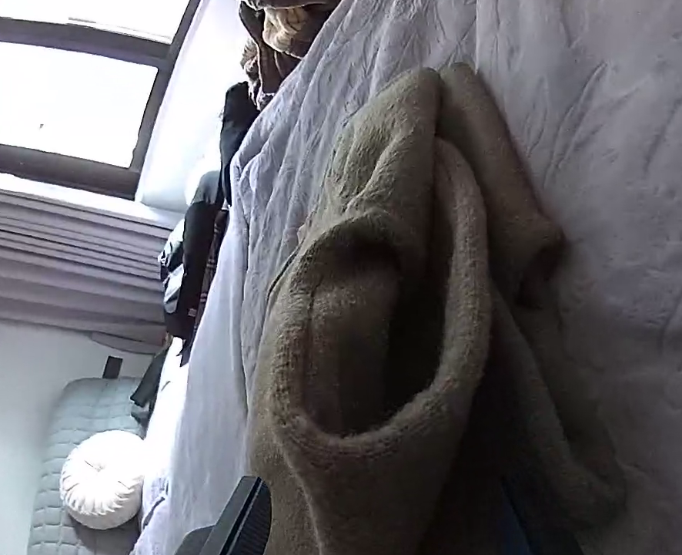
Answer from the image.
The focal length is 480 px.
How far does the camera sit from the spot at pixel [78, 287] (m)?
2.05 m
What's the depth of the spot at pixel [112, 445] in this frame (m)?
1.43 m
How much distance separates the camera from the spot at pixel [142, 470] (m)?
1.35 m
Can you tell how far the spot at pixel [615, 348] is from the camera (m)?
0.10 m
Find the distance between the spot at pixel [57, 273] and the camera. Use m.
1.97 m
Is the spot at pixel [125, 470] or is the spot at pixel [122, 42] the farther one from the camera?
the spot at pixel [122, 42]
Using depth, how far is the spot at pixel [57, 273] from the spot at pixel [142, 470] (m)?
1.15 m
